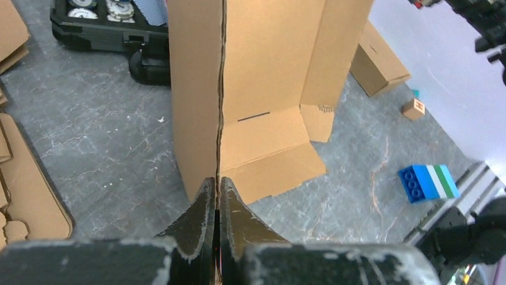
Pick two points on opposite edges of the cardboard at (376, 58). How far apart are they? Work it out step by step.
Physical size ≈ 10.3 cm
Edges: (354, 76), (390, 48)
Size in pixels = √((390 − 354)² + (76 − 48)²) = 46 px
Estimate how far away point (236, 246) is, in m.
0.070
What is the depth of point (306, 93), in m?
0.474
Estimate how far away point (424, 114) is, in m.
0.684
